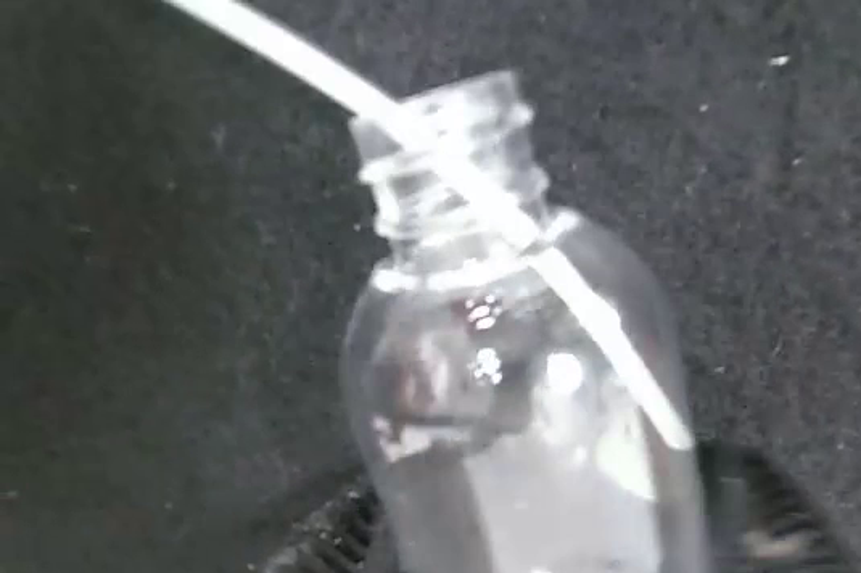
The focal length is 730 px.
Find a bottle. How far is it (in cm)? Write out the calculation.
Position in the image: (544, 515)
Endpoints: (372, 475), (680, 364)
Apparent size = √((680 − 372)² + (475 − 364)²) = 327 px
Physical size ≈ 5.1 cm
Depth = focal length × physical size ÷ apparent size = 730 × 5.1 ÷ 327 = 11.4 cm
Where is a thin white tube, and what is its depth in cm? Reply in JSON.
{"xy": [259, 32], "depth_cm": 9.5}
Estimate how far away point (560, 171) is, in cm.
10.4
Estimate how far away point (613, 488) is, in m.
0.114
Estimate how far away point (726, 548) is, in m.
0.101
